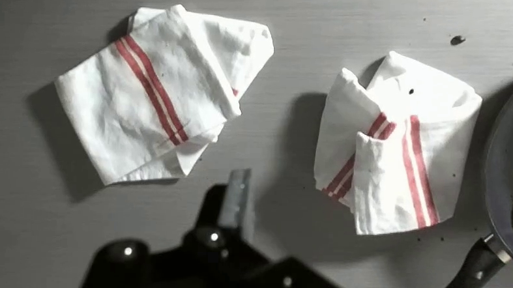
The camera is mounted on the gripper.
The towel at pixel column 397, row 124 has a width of 0.168 meters.
